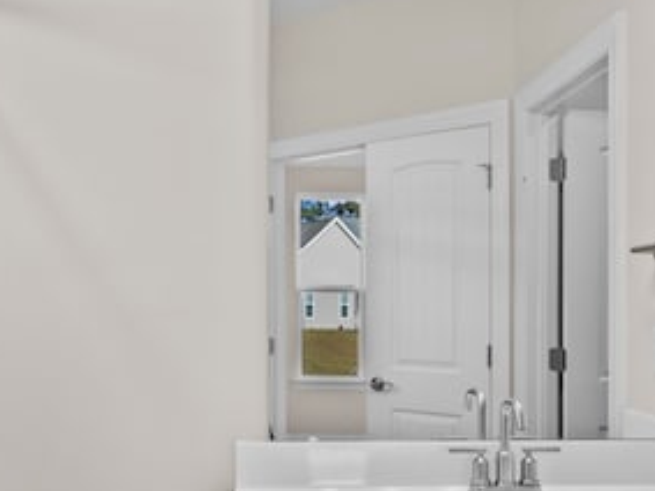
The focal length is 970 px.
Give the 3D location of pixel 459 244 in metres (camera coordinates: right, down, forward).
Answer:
(0.26, 0.00, 1.98)

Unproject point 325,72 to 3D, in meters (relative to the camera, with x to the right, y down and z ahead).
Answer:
(-0.01, -0.34, 1.99)

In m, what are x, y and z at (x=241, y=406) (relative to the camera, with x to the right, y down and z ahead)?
(-0.17, 0.32, 1.93)

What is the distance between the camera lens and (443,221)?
6.51 feet

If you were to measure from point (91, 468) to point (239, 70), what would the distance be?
2.79ft

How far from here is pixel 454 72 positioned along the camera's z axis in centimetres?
202

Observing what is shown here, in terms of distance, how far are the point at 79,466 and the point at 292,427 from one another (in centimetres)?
43

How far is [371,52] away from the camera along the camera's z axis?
2003mm

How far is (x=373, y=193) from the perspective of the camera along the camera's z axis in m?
1.98

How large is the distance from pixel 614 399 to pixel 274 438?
2.27ft

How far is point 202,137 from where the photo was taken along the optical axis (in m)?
1.96

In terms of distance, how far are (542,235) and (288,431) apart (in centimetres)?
64

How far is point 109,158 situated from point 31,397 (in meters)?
0.50

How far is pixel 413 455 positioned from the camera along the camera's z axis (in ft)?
6.37

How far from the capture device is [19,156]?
1914mm

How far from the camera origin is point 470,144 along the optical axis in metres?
2.00

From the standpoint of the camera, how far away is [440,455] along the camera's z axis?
1946 millimetres

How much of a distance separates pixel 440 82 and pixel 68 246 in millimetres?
814
